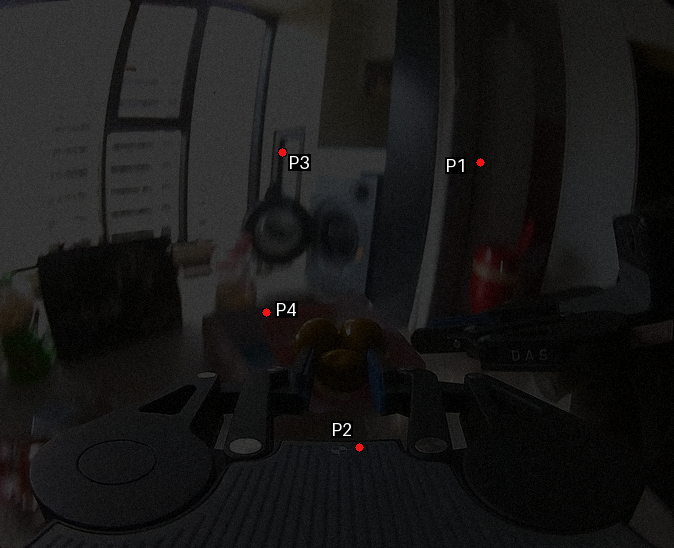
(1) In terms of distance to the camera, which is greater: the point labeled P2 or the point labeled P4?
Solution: point labeled P4
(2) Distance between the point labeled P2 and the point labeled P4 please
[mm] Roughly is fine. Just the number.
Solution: 434
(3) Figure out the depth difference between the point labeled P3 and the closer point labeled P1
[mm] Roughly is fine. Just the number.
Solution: 892
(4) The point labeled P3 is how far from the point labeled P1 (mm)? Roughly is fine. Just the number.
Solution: 1594
